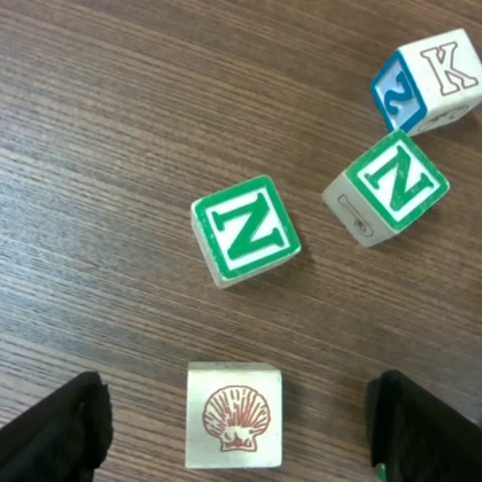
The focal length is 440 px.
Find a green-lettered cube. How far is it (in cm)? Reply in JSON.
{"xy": [248, 240], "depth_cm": 14.6}
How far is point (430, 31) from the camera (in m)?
0.205
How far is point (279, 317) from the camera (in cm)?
17.3
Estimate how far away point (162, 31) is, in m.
0.192
